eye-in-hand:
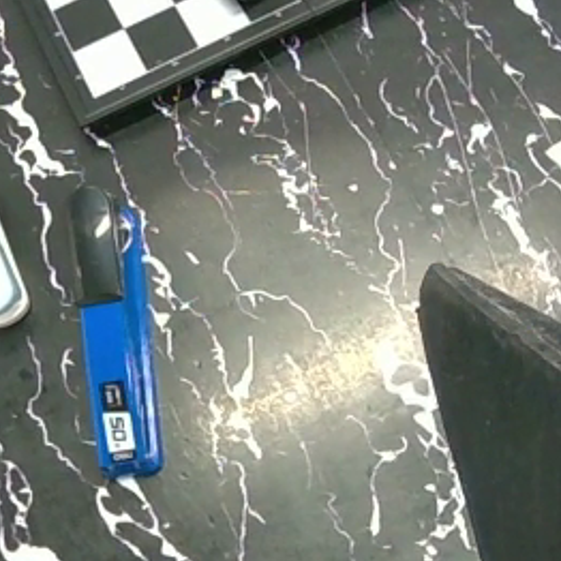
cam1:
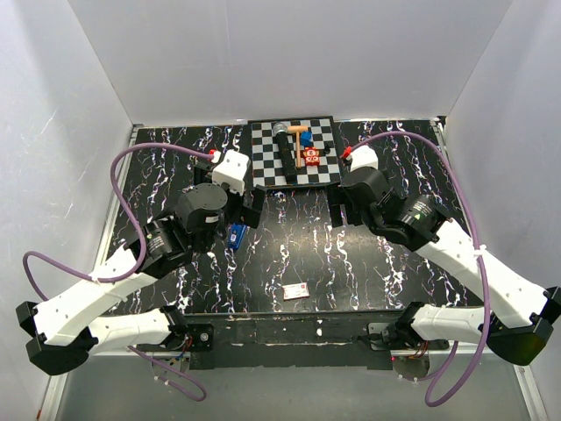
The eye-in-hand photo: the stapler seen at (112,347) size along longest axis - 14.4 centimeters
